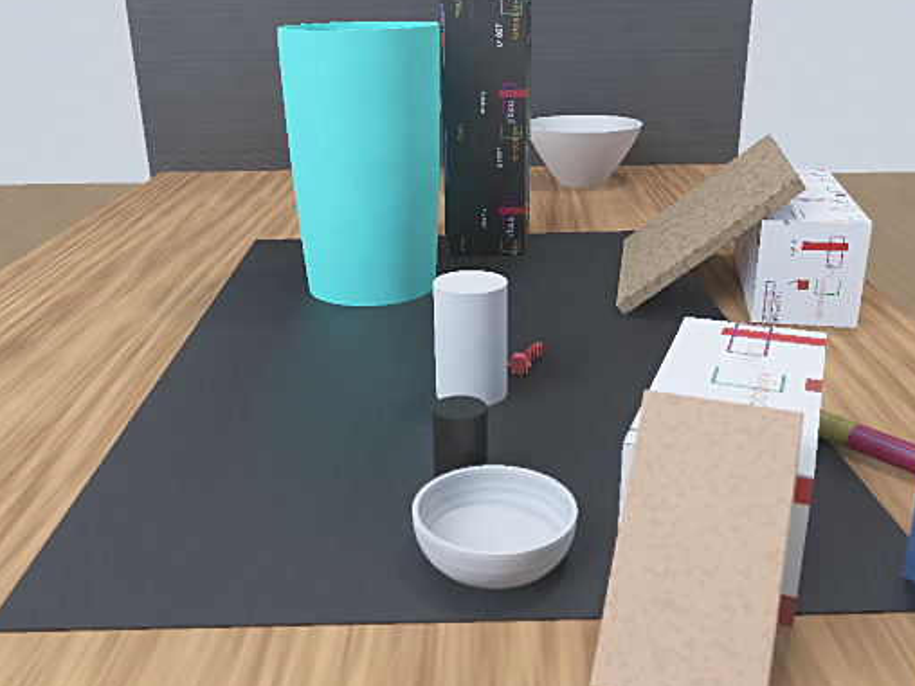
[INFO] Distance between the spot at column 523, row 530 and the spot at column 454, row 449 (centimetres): 3.8
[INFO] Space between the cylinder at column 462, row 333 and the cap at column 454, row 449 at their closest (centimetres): 5.4
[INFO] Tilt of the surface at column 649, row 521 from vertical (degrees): 41
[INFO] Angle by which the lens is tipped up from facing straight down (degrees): 68
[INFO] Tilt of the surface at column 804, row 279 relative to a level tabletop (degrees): 90
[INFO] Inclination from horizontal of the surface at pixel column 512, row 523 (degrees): 0
